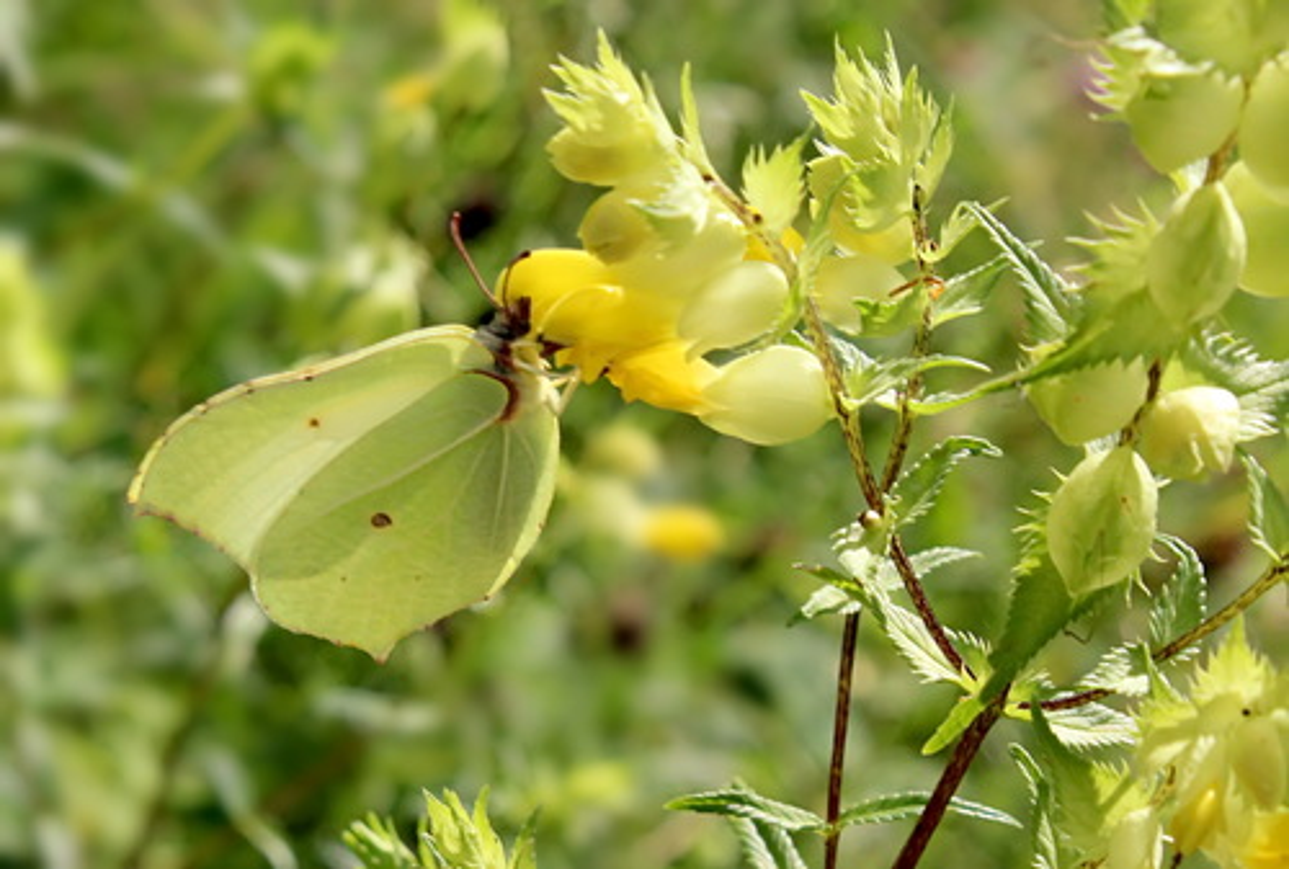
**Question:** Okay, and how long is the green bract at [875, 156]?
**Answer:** 1.5 centimeters

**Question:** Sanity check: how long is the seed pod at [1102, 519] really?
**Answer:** 1.1 centimeters

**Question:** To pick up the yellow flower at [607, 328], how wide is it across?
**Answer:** 0.8 centimeters

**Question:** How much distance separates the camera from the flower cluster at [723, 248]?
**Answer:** 21.2 centimeters

